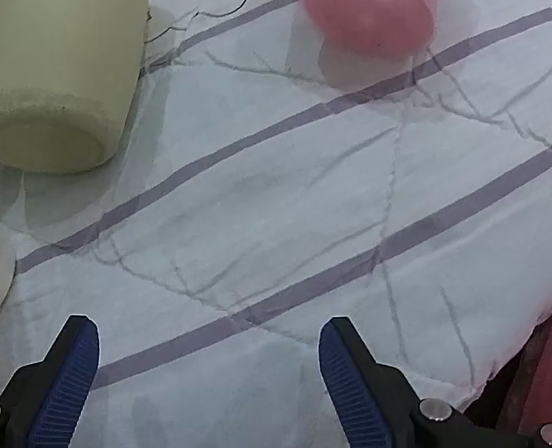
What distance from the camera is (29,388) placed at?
77 mm

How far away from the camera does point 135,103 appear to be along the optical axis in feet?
0.61

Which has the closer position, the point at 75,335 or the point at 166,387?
the point at 75,335

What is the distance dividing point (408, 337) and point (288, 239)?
0.173ft

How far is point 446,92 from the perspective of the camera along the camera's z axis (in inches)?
6.51

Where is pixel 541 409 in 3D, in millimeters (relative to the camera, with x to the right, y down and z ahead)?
(331, 221, 435)

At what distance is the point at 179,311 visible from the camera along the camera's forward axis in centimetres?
14.9

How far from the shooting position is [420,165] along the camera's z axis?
156 mm

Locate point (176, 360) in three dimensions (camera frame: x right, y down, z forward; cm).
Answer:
(-3.3, 4.6, 14.3)

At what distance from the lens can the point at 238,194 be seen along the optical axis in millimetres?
161

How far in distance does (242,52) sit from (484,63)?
0.11 m

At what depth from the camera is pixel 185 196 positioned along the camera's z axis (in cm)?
16.4

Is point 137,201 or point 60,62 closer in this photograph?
point 60,62

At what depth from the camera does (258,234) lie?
155 millimetres

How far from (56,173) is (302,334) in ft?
0.42

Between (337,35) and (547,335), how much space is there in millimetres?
522

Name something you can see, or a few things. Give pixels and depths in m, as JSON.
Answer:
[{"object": "round striped cushion", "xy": [359, 188], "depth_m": 0.156}]
